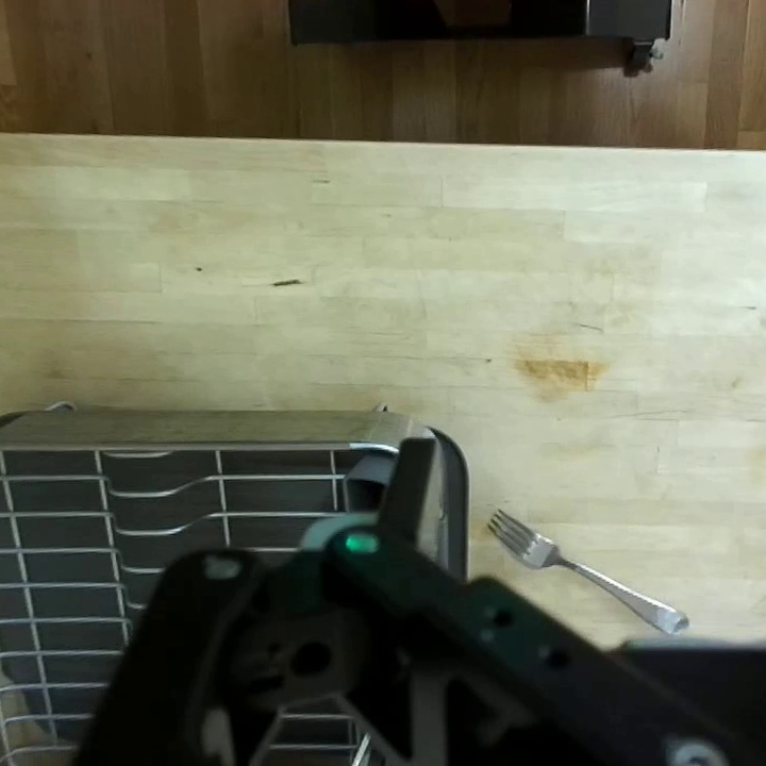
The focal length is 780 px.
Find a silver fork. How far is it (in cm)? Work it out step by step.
Location: (623, 588)
Edges: (489, 523), (679, 631)
Size in pixels = sqrt((679 - 489)^2 + (631 - 523)^2) = 219 px
Physical size: about 19.1 cm
Distance = focal length * physical size / size in pixels = 780 * 19.1 / 219 = 68.0 cm
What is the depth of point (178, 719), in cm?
8.2
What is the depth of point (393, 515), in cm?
12.7
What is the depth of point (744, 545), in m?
0.654
